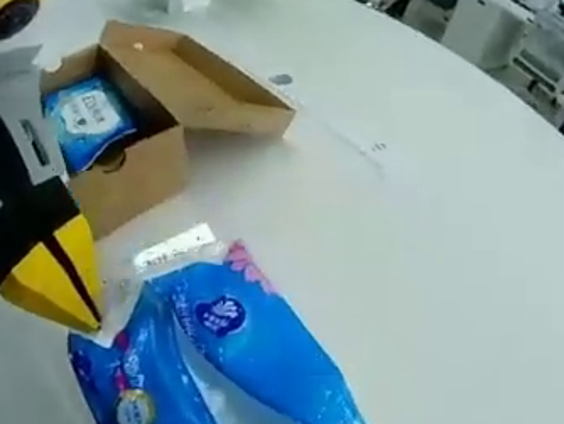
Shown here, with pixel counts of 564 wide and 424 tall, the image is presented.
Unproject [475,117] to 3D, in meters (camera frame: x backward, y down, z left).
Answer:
(-0.619, -0.203, -0.374)

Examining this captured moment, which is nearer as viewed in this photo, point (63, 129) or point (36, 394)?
point (36, 394)

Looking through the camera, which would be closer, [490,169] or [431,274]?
[431,274]

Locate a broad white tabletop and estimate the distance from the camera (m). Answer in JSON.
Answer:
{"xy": [478, 195], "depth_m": 0.462}

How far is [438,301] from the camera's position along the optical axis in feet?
1.118

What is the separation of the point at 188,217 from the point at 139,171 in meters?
0.076

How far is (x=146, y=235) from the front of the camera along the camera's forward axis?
355mm

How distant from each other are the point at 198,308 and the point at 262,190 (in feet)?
0.942

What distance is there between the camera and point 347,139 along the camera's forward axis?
49.5 centimetres

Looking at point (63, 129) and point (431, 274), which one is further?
point (63, 129)

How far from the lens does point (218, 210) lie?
0.385m

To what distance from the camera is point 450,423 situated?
256 millimetres

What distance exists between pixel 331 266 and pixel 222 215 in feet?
0.422

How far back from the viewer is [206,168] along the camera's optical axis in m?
0.426

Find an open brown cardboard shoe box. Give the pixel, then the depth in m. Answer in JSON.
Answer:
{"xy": [151, 102], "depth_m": 0.374}

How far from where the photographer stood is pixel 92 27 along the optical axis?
2.395 ft

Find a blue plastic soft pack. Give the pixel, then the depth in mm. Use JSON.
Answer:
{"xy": [225, 355], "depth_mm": 118}

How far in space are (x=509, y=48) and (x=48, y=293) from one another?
3568mm

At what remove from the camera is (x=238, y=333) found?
12.4cm

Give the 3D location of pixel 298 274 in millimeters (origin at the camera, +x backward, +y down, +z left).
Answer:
(-344, 61, -16)
